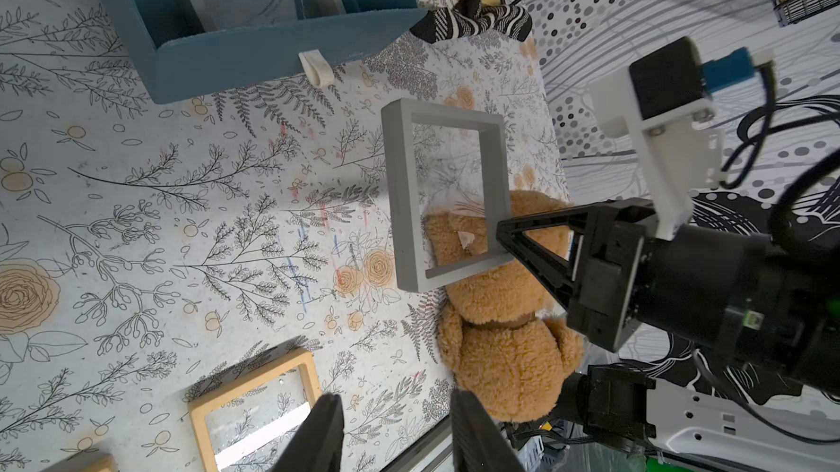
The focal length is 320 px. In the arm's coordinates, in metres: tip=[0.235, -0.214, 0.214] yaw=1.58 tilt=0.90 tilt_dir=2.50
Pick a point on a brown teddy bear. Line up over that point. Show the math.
Brown teddy bear: pixel (510, 354)
Going straight down, the gripper lands at: (235, 336)
Error right in the picture ~ 0.259 m
Error up in the picture ~ -0.028 m
Picture right, in the arm's axes = (cos(yaw), sin(yaw)) = (cos(1.58), sin(1.58)) = (-0.009, 1.000)
Picture up, in the arm's axes = (-sin(yaw), cos(yaw)) = (-1.000, -0.009)
Move = error right * picture right + error up * picture up = 0.259 * (-0.009, 1.000) + (-0.028) * (-1.000, -0.009) = (0.026, 0.259) m
Goal = tip + move = (0.235, -0.214) + (0.026, 0.259) = (0.261, 0.045) m
Distance to move = sqrt(0.026**2 + 0.259**2) = 0.260 m
Lined up before the move (within 0.02 m)? 0.260 >= 0.02, so no
